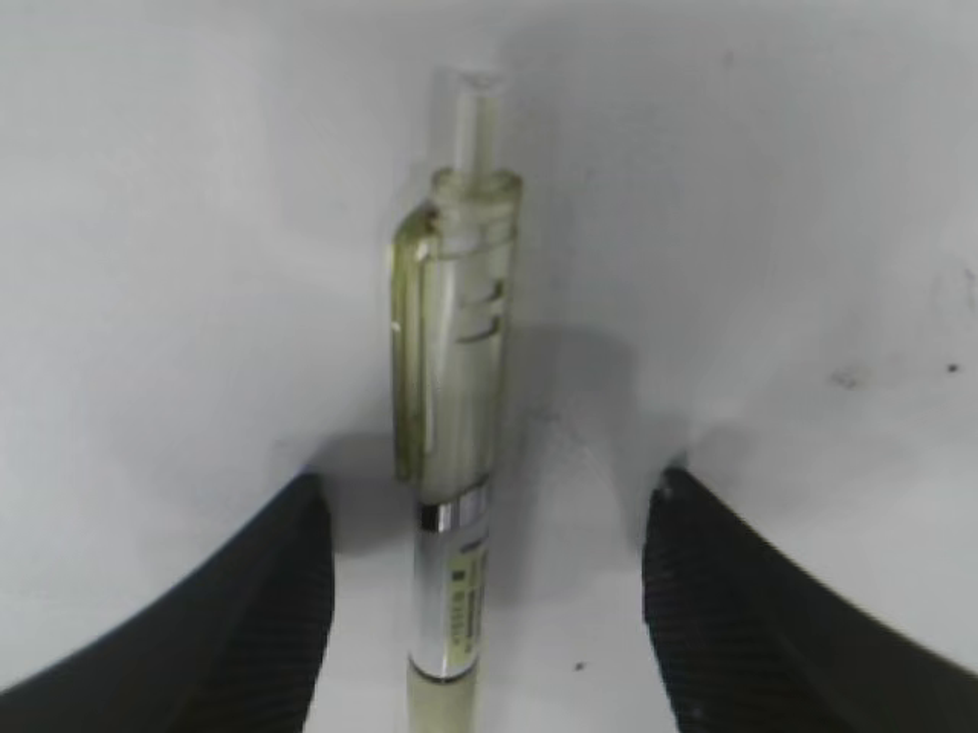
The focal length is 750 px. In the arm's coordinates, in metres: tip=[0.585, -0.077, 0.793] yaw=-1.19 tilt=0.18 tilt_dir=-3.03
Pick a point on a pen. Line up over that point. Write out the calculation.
Pen: pixel (456, 240)
Going straight down, the gripper lands at: (485, 493)
Offset right in the image: about -0.004 m
Offset up in the image: about 0.050 m
Image right, in the arm's axes = (cos(yaw), sin(yaw)) = (cos(-1.19), sin(-1.19)) = (0.372, -0.928)
Image up, in the arm's axes = (-sin(yaw), cos(yaw)) = (0.928, 0.372)
Move = offset right * image right + offset up * image up = -0.004 * (0.372, -0.928) + 0.050 * (0.928, 0.372) = (0.045, 0.022) m
New position = tip + move = (0.585, -0.077) + (0.045, 0.022) = (0.630, -0.055) m
Length of the move = sqrt(0.045^2 + 0.022^2) = 0.050 m
Lined up already (within 0.02 m)? 0.050 >= 0.02, so no
